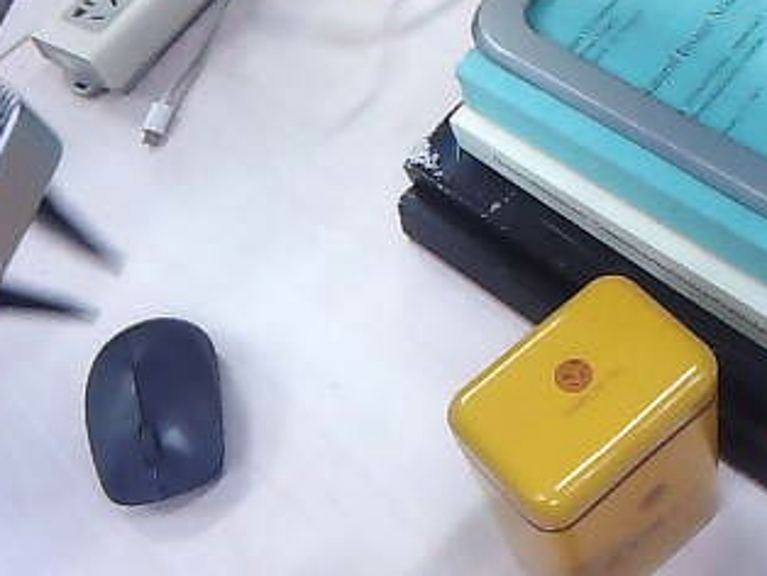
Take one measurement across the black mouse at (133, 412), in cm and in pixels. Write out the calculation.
Physical size: about 6.2 cm
Opposite edges: (85, 417), (222, 404)
Apparent size = sqrt((222 - 85)^2 + (417 - 404)^2) = 138 px
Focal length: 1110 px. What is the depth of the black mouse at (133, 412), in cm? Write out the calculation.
Depth = focal length * physical size / apparent size = 1110 * 6.2 / 138 = 49.9 cm
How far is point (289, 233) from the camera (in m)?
0.598
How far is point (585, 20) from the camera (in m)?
0.508
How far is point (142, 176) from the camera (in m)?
0.634
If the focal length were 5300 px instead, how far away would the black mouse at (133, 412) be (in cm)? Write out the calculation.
Depth = focal length * physical size / apparent size = 5300 * 6.2 / 138 = 238.1 cm
